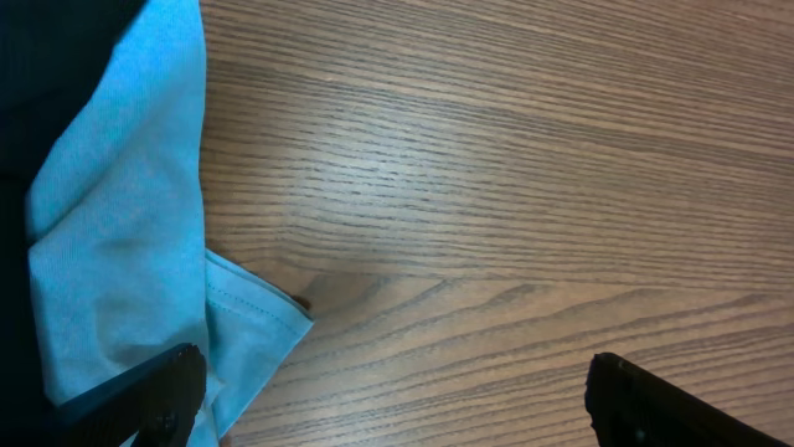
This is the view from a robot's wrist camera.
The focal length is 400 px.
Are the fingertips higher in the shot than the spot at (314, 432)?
yes
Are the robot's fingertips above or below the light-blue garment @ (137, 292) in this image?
below
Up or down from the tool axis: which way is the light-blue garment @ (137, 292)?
down
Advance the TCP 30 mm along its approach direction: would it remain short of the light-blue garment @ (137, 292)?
yes
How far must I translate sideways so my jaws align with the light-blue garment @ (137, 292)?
left: 0.104 m
